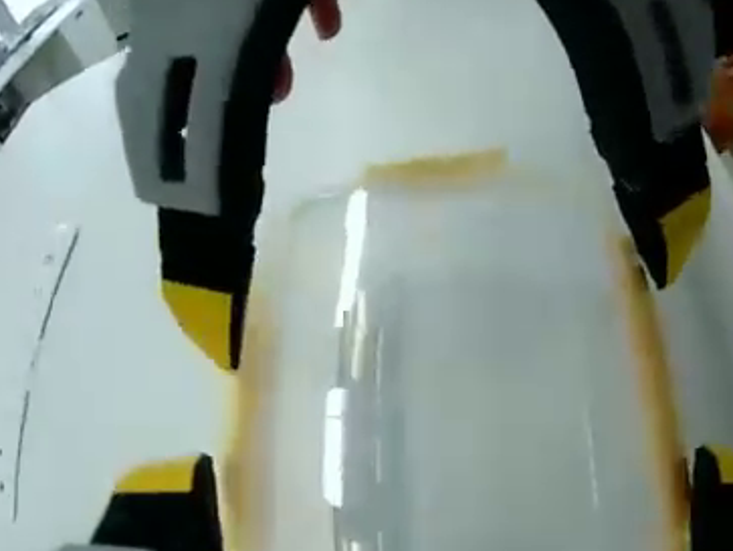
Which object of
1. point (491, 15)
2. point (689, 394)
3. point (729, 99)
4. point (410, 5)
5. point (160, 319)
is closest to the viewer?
point (689, 394)

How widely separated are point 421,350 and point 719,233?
0.645 ft

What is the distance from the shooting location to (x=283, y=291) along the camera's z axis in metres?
0.257

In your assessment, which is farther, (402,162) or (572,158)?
(402,162)

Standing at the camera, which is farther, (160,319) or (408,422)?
(160,319)

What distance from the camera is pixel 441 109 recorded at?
11.85 inches

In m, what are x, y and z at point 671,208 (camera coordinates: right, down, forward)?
(0.086, -0.019, 0.098)

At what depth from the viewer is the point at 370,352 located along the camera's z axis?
0.730ft

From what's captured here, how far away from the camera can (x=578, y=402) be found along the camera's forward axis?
17.8 centimetres

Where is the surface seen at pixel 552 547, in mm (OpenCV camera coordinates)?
(76, 125, 150)

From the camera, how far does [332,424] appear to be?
209 millimetres

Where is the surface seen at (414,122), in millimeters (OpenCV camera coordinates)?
(33, -114, 301)

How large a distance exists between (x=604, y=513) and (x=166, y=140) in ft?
0.698

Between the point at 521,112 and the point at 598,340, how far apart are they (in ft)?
0.588

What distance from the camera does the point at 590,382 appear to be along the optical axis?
18.1 cm

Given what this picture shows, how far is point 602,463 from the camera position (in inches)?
6.34

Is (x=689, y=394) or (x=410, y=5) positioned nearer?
(x=689, y=394)

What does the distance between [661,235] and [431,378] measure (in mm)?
132

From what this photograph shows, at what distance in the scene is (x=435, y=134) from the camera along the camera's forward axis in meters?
0.289

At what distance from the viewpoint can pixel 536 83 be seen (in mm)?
293

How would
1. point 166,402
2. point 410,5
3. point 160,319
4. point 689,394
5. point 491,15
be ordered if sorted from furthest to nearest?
point 410,5
point 491,15
point 160,319
point 166,402
point 689,394

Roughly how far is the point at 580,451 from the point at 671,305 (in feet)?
0.309

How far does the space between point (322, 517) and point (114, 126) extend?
20.41 inches
